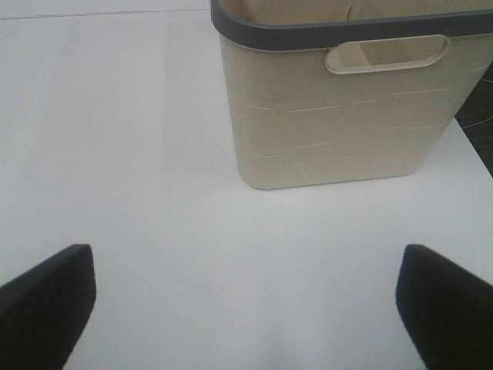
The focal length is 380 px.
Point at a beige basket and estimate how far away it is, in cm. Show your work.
Position in the image: (339, 108)
Edges: (227, 94), (469, 94)
Apparent size = 469 - 227 = 242 px
Physical size ≈ 21.5 cm
Depth = focal length * physical size / apparent size = 380 * 21.5 / 242 = 33.8 cm
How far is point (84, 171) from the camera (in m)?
0.450
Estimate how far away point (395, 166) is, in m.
0.426
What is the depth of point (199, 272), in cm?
37.2
